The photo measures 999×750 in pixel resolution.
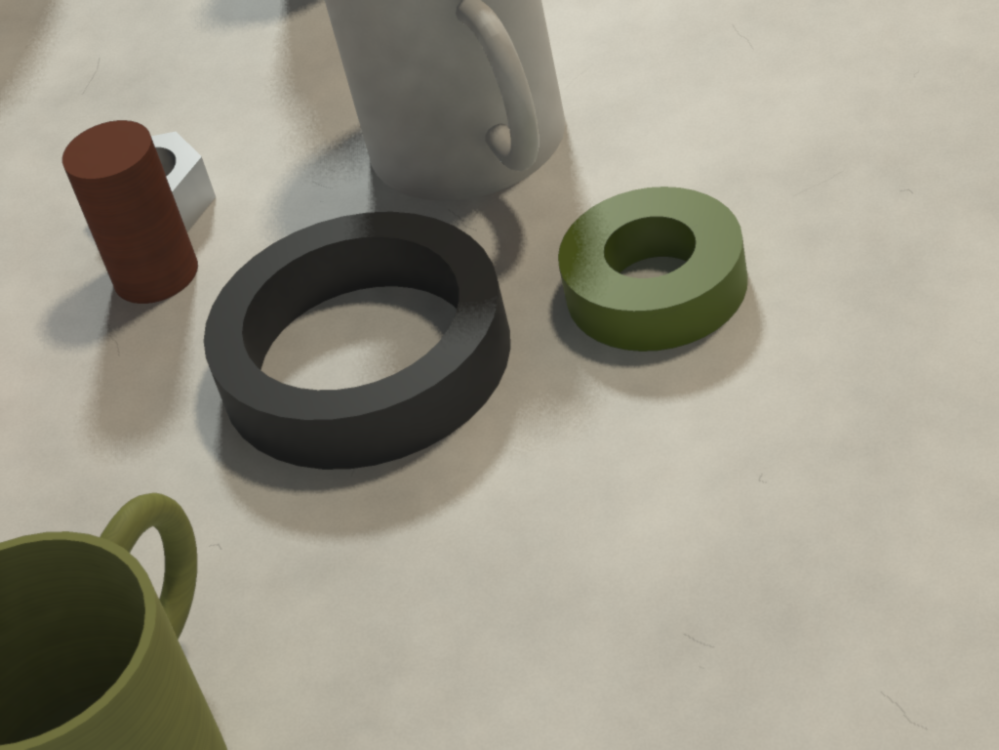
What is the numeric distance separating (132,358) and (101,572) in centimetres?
17.2

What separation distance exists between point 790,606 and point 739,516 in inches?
1.57

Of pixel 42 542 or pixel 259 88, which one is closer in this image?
pixel 42 542

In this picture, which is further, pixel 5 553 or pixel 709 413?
pixel 709 413

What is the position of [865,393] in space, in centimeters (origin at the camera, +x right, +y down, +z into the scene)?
(11.9, 0.6, 67.0)

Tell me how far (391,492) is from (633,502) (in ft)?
0.27

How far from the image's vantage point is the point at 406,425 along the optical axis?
678 millimetres

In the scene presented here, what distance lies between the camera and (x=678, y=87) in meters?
0.80

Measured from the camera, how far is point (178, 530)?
618mm

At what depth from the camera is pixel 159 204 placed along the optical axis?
74.5 centimetres

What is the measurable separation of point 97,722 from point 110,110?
386mm

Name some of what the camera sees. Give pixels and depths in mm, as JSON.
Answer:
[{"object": "cylinder", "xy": [131, 211], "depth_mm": 738}]

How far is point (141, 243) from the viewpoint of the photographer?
2.455 feet

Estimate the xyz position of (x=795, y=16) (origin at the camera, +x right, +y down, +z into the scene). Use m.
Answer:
(0.118, -0.142, 0.822)

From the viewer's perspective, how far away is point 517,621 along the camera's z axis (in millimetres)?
628

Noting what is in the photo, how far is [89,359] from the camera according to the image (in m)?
0.75

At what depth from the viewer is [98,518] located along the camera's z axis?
692mm

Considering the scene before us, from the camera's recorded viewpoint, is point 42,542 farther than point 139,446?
No
